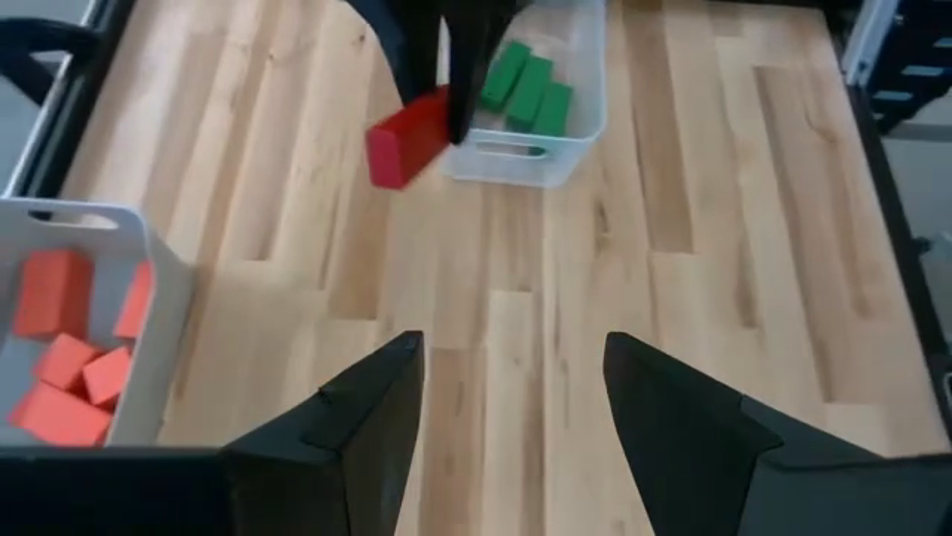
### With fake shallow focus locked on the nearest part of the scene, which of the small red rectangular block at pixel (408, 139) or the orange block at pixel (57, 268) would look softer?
the orange block

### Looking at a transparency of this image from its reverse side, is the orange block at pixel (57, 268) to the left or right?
right

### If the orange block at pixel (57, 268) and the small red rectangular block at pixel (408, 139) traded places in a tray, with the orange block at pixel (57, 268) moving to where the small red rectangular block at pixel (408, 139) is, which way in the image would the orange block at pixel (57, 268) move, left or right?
right

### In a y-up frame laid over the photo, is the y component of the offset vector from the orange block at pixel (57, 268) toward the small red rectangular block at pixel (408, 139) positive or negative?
positive

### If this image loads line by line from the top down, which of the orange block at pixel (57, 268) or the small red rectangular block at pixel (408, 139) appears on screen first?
the small red rectangular block

